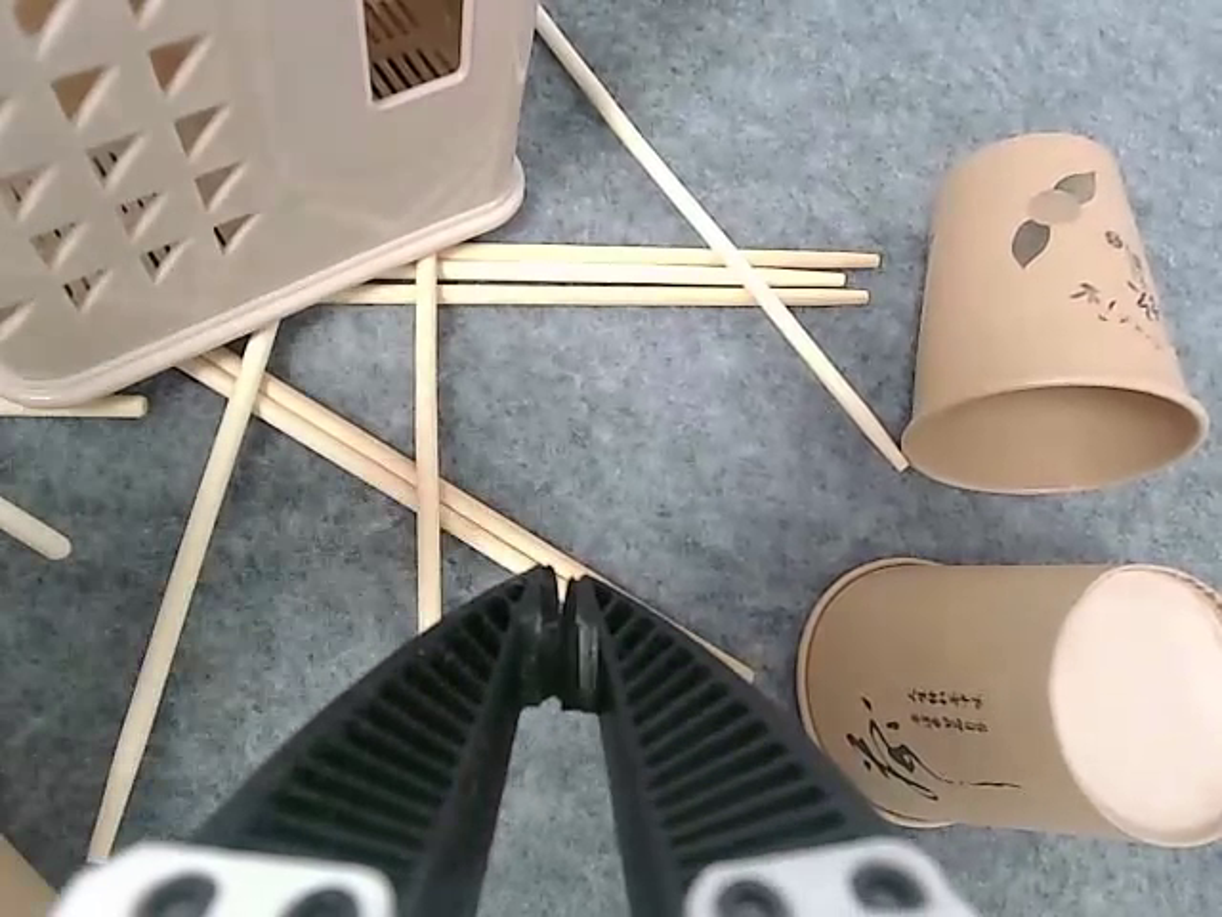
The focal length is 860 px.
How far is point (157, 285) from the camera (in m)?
0.19
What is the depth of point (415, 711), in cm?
10.1
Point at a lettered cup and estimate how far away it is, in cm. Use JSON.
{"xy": [1003, 698], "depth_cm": 17.1}
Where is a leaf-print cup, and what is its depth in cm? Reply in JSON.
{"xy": [1051, 308], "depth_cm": 21.7}
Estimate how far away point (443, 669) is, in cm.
11.0
